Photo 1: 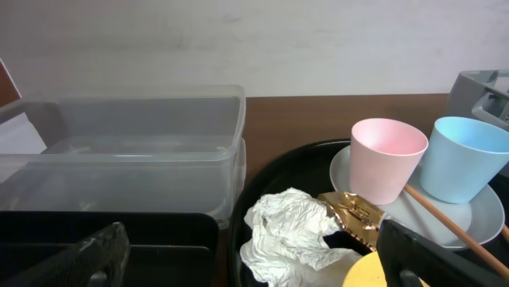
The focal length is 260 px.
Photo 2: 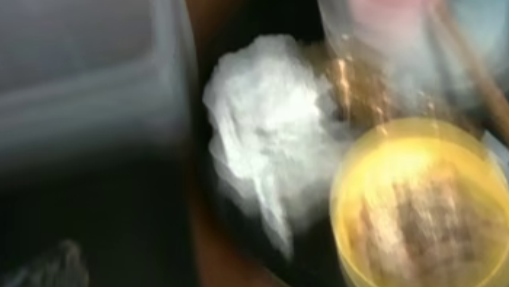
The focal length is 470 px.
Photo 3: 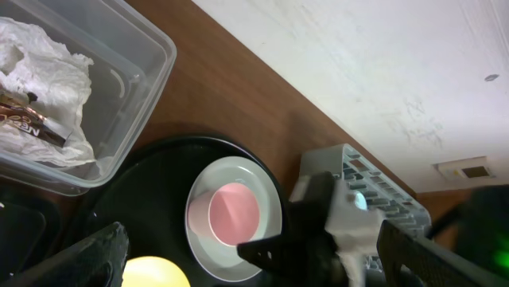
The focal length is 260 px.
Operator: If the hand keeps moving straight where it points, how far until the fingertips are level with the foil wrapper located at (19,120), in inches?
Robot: 6.4
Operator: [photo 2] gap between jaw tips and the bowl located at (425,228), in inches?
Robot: 10.4
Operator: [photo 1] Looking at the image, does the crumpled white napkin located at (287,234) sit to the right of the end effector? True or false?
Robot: true
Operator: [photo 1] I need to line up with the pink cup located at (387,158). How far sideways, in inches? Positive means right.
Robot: +5.4
